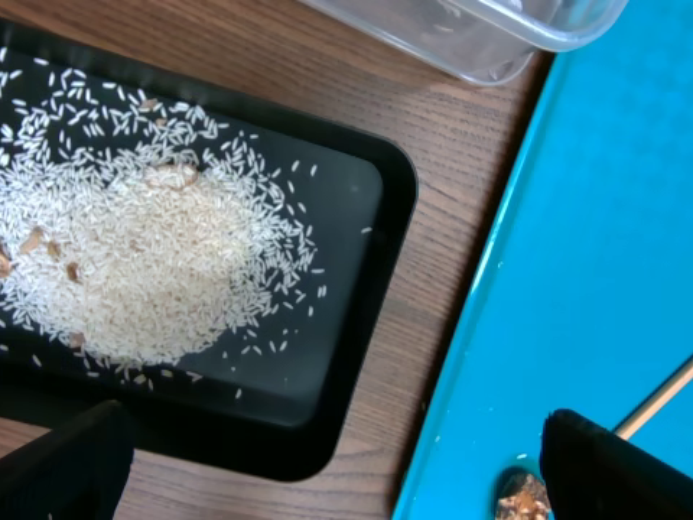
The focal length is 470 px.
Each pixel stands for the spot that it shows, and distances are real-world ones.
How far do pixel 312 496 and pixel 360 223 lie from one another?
0.176 meters

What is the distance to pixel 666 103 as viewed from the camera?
0.871ft

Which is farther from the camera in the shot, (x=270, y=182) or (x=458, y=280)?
(x=458, y=280)

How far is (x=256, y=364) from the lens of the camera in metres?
0.274

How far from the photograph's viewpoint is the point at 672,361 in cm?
29.5

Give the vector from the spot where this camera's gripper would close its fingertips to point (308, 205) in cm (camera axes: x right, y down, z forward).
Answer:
(-1.9, -6.4, 16.4)

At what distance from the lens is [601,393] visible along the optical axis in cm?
29.6

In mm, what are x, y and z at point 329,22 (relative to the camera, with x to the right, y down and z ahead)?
(-9, -125, 246)

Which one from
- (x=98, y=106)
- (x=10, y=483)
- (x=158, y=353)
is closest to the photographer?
(x=10, y=483)

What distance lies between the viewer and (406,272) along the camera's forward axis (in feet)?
0.899

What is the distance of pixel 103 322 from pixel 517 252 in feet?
0.788

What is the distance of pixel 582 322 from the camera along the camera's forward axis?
11.25 inches

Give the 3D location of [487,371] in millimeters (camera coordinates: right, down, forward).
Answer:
(86, 68, 287)

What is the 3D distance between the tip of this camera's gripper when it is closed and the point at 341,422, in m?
0.171

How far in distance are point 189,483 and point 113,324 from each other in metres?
0.111

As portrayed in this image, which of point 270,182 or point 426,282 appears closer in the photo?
point 270,182

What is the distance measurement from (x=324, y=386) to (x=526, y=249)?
0.472 feet

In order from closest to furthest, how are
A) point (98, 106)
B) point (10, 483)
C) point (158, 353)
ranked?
point (10, 483) → point (98, 106) → point (158, 353)

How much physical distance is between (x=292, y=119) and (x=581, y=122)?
6.34 inches

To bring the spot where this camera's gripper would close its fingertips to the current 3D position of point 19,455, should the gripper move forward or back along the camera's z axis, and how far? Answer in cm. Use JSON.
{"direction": "back", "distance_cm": 2.8}

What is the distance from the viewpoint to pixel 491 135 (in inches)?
10.38

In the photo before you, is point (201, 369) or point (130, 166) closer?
point (130, 166)

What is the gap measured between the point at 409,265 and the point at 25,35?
229 millimetres

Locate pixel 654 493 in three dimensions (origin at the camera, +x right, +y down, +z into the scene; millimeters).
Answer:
(42, 32, 64)

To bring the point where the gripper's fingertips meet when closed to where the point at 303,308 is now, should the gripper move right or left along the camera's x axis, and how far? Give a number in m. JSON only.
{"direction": "left", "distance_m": 0.022}

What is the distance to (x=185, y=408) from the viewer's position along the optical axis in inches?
10.79

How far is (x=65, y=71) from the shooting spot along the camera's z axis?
23.7cm
